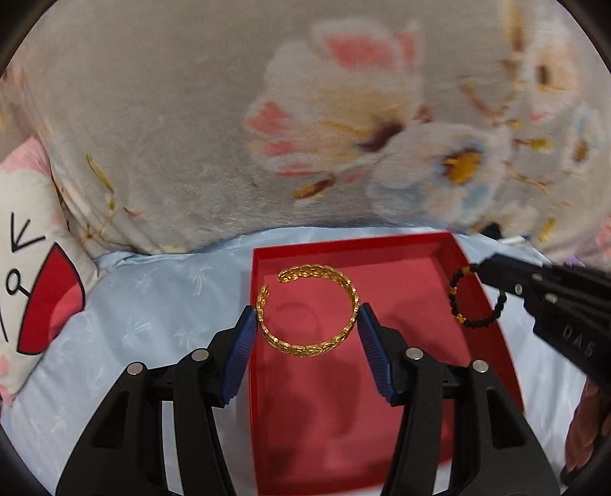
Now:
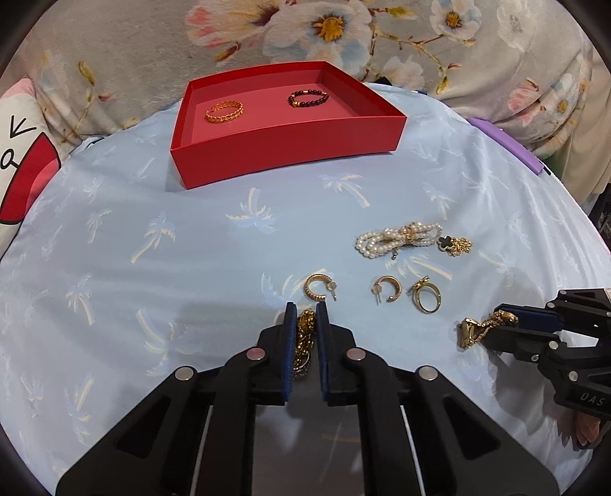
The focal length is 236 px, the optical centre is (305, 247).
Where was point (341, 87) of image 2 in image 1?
[466, 298]
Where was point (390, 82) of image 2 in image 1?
[499, 230]
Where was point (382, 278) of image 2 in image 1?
out of view
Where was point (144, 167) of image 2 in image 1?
hidden
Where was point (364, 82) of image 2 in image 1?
[475, 234]
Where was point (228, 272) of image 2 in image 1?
out of view
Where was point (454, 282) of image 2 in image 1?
out of view
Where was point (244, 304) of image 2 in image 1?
out of view
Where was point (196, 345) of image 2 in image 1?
out of view
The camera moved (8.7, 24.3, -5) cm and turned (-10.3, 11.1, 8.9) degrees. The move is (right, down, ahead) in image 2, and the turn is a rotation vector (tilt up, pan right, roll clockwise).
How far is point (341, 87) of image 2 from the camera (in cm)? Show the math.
Match in image 1: (466, 298)
Lens distortion: too large to triangulate
Estimated depth ≈ 30.9 cm
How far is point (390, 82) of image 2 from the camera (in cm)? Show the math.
Match in image 1: (499, 230)
Lens distortion: too large to triangulate
Estimated depth ≈ 42.8 cm
